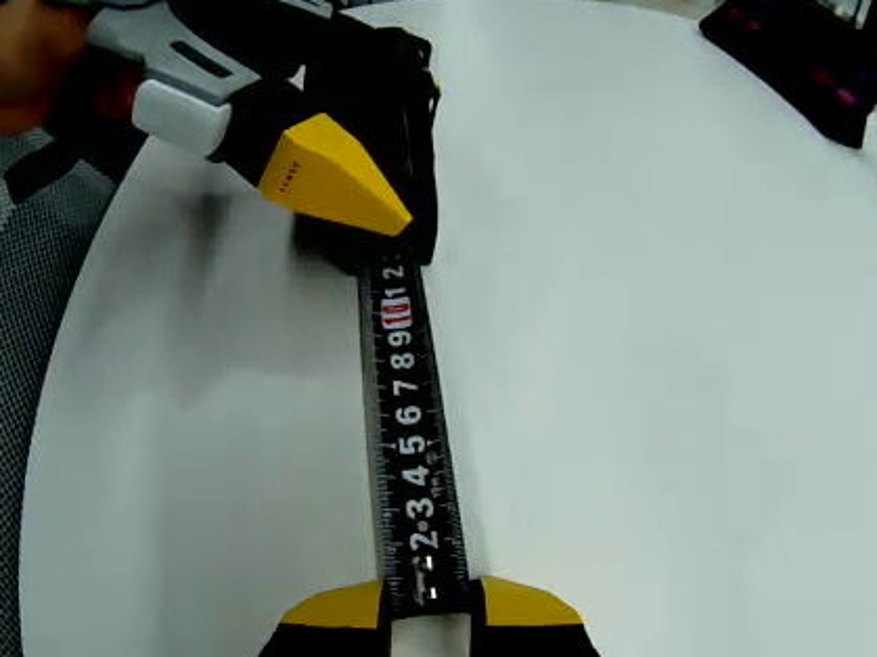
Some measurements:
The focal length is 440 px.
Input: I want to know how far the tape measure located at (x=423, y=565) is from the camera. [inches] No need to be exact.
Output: 4 inches
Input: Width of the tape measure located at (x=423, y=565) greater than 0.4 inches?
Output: yes
